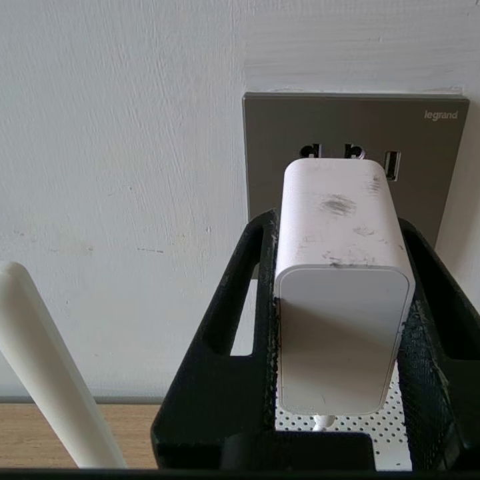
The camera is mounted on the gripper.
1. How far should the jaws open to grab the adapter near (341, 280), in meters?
0.030 m
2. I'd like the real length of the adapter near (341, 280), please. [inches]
2.8 in
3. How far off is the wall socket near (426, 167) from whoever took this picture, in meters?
0.175 m
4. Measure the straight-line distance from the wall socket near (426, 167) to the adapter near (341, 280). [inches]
4.1 in
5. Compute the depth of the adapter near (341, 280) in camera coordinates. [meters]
0.090 m
